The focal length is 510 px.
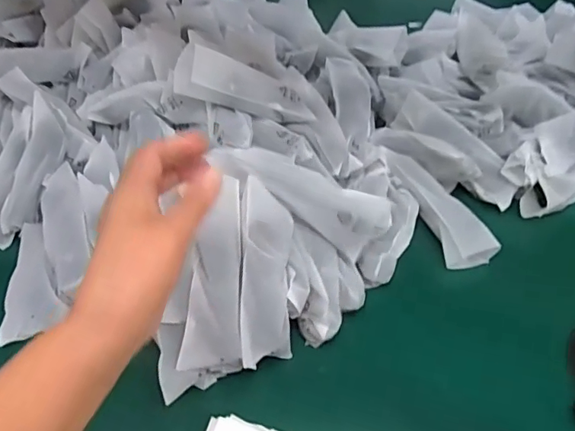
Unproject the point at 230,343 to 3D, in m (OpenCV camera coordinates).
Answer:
(-0.044, 0.098, 0.395)

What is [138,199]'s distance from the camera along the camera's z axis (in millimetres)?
285

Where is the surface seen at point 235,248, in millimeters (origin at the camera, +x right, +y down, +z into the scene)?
(-42, 27, 417)

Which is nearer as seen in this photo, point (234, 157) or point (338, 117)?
point (234, 157)

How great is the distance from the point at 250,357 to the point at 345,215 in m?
0.138

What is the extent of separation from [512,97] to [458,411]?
1.020 ft

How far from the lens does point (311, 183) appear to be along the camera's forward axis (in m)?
0.436

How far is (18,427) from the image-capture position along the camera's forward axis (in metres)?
0.251

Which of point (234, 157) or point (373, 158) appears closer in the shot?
point (234, 157)

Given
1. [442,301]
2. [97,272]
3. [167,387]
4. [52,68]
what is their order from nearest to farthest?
[97,272] → [167,387] → [442,301] → [52,68]

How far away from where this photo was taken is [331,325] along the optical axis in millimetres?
421

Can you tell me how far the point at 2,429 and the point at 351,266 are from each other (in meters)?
0.292

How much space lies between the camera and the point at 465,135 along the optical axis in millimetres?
535

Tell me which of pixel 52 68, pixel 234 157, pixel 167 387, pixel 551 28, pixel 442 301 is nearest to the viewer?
pixel 167 387

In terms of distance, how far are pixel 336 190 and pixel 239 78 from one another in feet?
0.480

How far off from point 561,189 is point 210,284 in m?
0.354

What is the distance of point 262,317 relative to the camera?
405 millimetres

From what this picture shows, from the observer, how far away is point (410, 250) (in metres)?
0.493

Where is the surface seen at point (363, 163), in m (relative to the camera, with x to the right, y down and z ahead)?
(0.079, -0.054, 0.539)

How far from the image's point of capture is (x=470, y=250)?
1.545ft

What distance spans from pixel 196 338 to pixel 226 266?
60mm

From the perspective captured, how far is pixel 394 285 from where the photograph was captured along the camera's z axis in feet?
1.589
